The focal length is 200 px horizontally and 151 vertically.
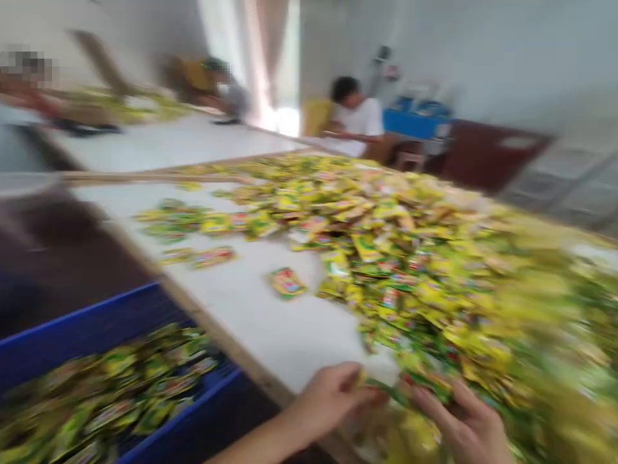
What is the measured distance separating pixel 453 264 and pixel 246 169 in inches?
39.24

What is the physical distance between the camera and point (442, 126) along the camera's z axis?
94.47 inches

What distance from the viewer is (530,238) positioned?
51.2cm

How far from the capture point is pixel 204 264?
54.8 centimetres

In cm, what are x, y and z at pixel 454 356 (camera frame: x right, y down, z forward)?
(26.3, 30.4, 33.9)

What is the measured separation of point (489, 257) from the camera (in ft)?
1.365

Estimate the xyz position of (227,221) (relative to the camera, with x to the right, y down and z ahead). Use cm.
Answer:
(-22.6, -4.0, 62.8)

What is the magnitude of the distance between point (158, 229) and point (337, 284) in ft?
1.791

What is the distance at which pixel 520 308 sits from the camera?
33.9 centimetres

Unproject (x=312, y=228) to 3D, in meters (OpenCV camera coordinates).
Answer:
(0.012, -0.014, 0.560)

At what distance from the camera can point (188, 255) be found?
0.572 meters

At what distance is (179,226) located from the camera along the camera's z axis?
669 millimetres

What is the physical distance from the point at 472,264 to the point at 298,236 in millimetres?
428

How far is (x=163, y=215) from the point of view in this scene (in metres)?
0.687

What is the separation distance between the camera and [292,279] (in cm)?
50.1

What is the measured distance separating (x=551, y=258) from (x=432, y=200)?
0.412 m
